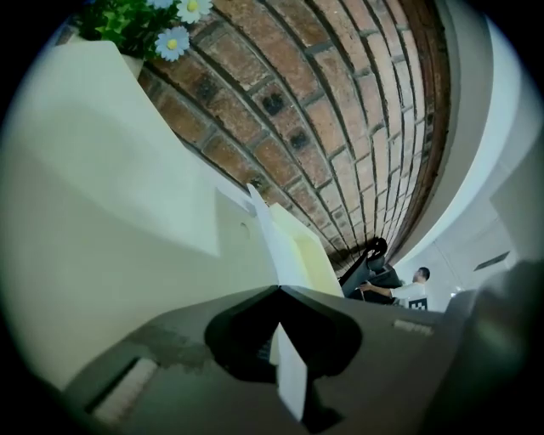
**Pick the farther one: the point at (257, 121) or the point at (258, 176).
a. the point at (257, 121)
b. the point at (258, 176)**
b

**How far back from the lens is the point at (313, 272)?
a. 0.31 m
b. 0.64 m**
a

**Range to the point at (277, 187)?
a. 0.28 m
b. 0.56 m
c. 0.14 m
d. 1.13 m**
a

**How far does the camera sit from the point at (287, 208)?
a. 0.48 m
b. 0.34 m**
b

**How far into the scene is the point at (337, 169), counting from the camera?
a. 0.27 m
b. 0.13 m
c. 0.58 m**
a

